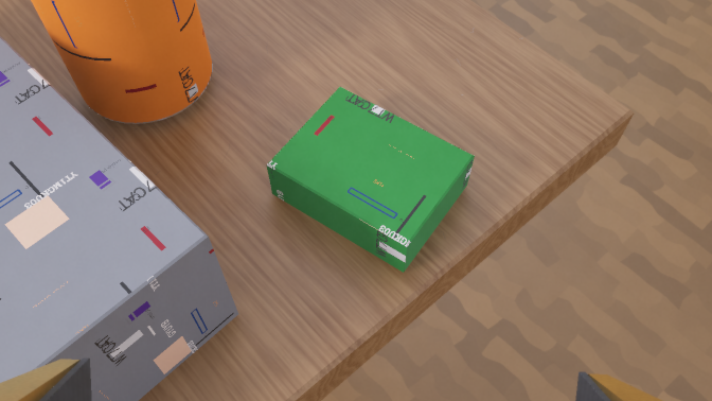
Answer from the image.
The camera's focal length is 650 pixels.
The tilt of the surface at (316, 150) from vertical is 90°.
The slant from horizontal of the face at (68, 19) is 90°.
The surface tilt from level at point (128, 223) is 0°.
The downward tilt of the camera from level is 57°.
